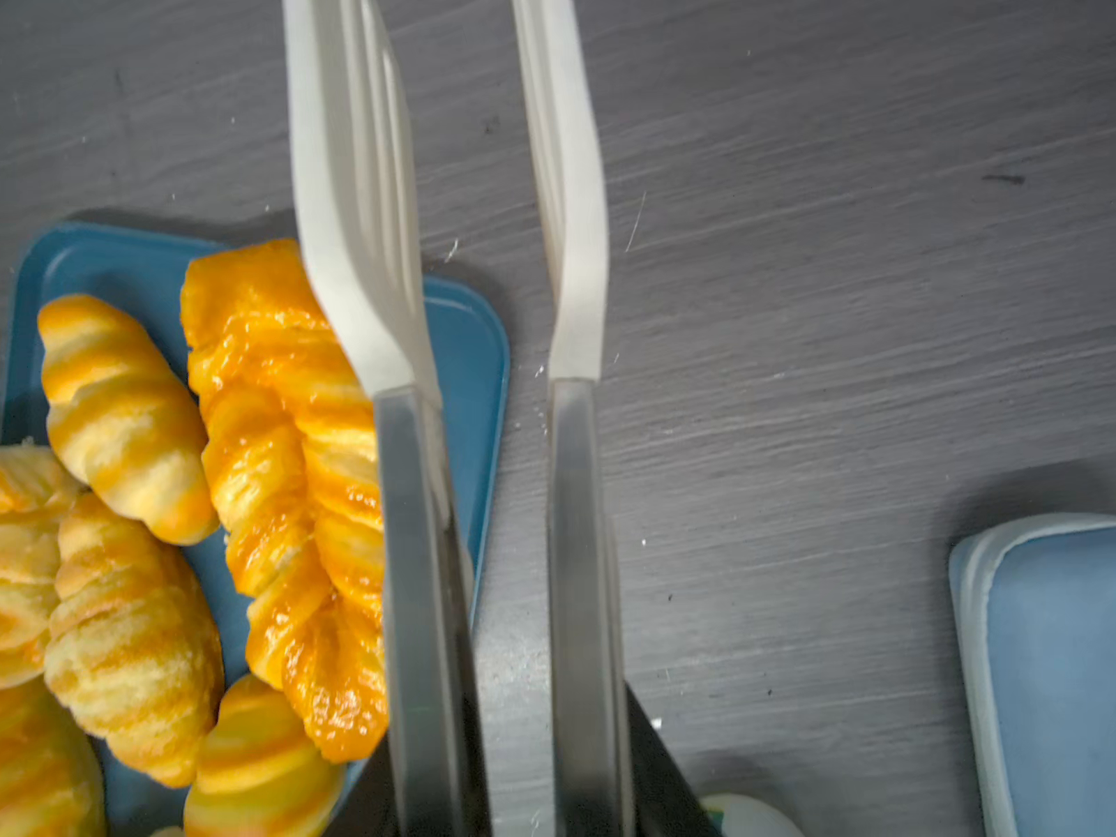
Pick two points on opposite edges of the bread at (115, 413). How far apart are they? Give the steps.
Actual size ~ 13.0 cm
Opposite edges: (41, 310), (204, 537)
Apparent size = sqrt((204 - 41)**2 + (537 - 310)**2) = 279 px
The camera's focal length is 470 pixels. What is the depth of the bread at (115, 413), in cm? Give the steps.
Depth = focal length * actual size / apparent size = 470 * 13.0 / 279 = 21.9 cm
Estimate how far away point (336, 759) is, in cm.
21.6
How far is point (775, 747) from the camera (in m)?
0.230
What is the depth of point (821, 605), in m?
0.226
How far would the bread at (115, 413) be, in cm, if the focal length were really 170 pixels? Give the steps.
Depth = focal length * actual size / apparent size = 170 * 13.0 / 279 = 7.9 cm
